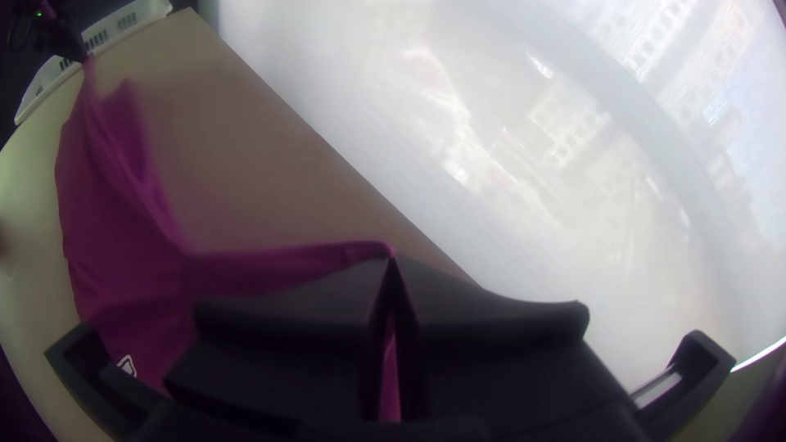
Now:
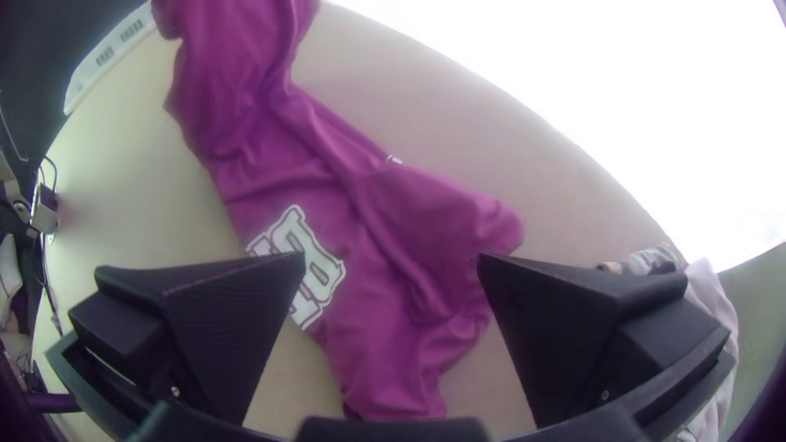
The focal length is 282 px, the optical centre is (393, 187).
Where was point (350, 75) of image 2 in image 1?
[220, 194]
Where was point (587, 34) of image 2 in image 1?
[566, 142]
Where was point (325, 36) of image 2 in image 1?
[217, 123]
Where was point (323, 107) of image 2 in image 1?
[178, 239]
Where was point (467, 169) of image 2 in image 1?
hidden
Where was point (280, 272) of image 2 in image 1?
on the gripper
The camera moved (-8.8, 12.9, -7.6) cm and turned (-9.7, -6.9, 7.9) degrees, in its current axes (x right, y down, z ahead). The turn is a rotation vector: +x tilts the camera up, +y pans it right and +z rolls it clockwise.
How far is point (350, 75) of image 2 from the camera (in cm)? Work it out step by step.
Same point in image 1: (220, 194)
Lens distortion: too large to triangulate
Estimated depth ≈ 33.6 cm
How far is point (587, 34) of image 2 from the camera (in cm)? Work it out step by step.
Same point in image 1: (566, 142)
Lens distortion: too large to triangulate
Estimated depth ≈ 37.0 cm
